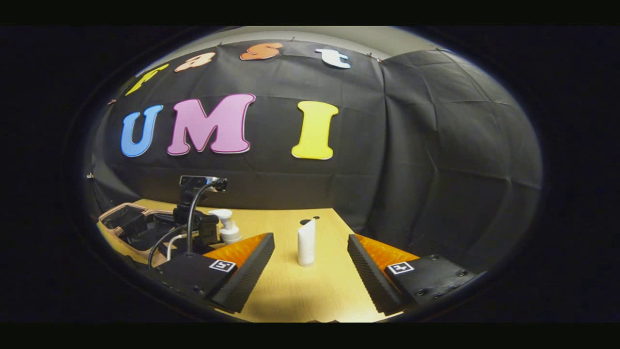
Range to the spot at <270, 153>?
555 mm.
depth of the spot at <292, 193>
620 mm.
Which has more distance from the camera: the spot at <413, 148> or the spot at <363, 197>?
The spot at <363, 197>.
